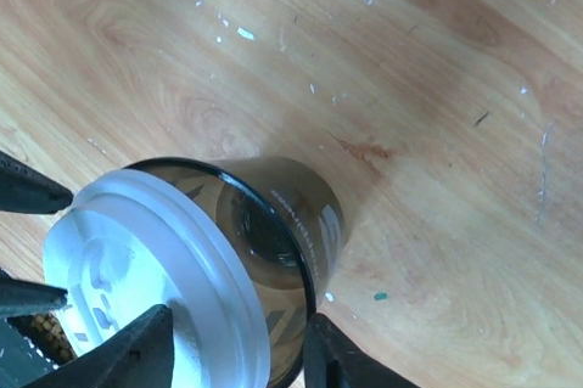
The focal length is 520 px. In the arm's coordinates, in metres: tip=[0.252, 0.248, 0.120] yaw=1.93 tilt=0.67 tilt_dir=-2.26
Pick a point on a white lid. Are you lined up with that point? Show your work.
White lid: pixel (139, 253)
Going straight down, the gripper lands at: (236, 319)
Error right in the image ≈ -0.023 m
Error up in the image ≈ 0.020 m
Image right, in the arm's axes = (cos(yaw), sin(yaw)) = (cos(1.93), sin(1.93)) = (-0.352, 0.936)
Image up, in the arm's axes = (-sin(yaw), cos(yaw)) = (-0.936, -0.352)
Move = error right × image right + error up × image up = -0.023 × (-0.352, 0.936) + 0.020 × (-0.936, -0.352) = (-0.011, -0.029) m
New position = tip + move = (0.252, 0.248) + (-0.011, -0.029) = (0.241, 0.219) m
Length of the move = √((-0.011)² + (-0.029)²) = 0.031 m
Lined up (within 0.02 m)? 0.031 ≥ 0.02, so no
